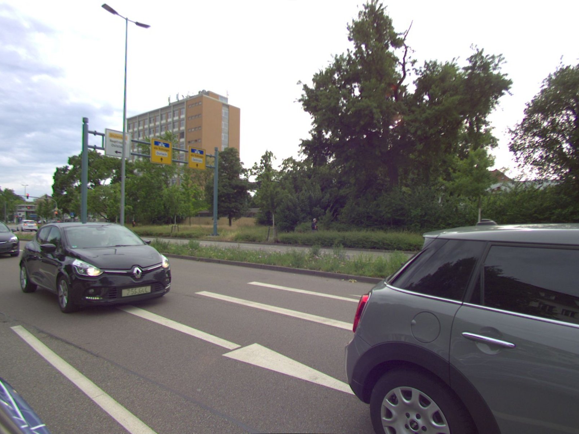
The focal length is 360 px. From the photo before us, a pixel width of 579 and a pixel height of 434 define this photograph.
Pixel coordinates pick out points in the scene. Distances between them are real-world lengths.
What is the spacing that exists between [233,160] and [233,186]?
3.43 m

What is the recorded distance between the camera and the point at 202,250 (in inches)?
567

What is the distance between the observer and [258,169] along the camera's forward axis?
51200 mm

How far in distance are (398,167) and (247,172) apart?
2427 centimetres

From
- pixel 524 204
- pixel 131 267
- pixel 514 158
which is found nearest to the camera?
pixel 131 267

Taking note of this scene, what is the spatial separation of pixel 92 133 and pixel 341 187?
2915 centimetres

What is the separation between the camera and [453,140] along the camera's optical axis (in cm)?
2513

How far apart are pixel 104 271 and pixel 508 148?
26.6m

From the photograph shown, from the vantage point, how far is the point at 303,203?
40986 mm

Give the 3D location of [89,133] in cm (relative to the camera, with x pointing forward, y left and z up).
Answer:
(2340, 1284, 523)

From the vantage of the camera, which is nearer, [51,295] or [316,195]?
[51,295]

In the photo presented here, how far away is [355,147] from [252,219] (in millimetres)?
30313

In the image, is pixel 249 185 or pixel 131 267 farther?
pixel 249 185

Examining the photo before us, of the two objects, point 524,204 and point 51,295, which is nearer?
point 51,295

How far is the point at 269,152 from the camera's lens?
171 feet

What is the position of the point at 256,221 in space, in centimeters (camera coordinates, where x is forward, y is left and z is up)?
(5571, 503, -68)

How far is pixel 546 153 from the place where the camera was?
20.4 metres

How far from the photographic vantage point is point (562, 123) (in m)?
23.3

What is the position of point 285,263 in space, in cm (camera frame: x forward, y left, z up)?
(1076, 12, -134)

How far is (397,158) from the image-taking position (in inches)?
1119

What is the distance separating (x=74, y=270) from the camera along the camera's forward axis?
5.88 m

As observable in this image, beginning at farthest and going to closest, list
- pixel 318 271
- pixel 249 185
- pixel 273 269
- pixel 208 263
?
pixel 249 185
pixel 208 263
pixel 273 269
pixel 318 271

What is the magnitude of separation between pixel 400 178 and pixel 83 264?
1337 inches
